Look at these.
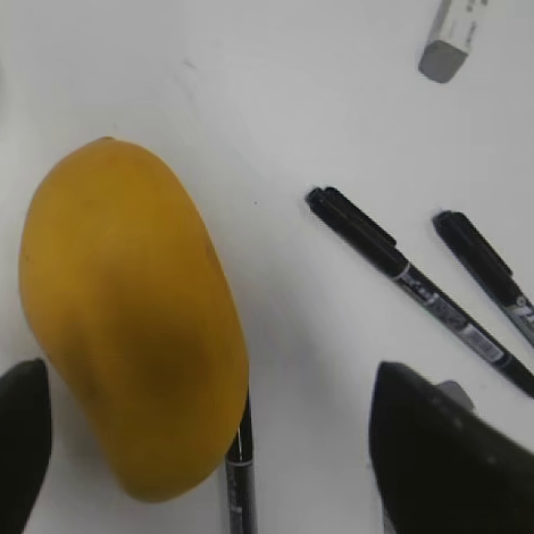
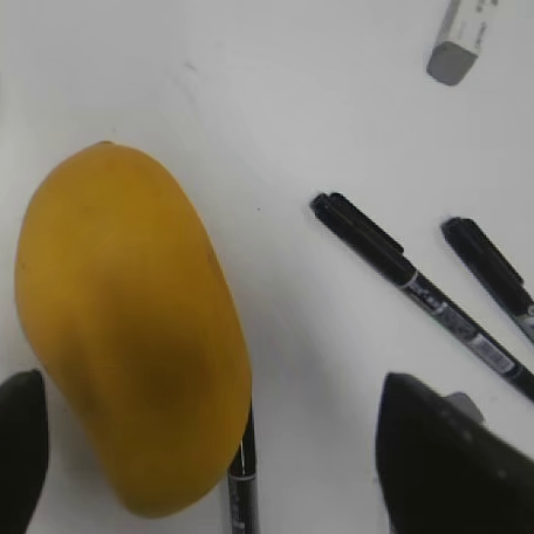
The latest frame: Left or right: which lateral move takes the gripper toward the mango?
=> left
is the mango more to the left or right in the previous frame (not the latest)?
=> left
